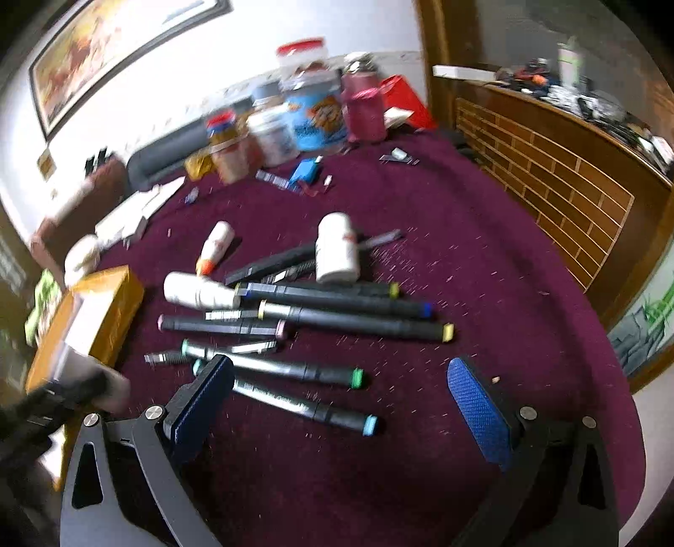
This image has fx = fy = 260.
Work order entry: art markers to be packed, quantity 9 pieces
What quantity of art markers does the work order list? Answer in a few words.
9 pieces
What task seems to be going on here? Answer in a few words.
Picking up or sorting markers
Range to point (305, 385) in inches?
about 6.7 inches
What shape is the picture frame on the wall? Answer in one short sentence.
The picture frame is rectangular.
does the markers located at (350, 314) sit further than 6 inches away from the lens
yep
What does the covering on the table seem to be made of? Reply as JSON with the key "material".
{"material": "fabric"}
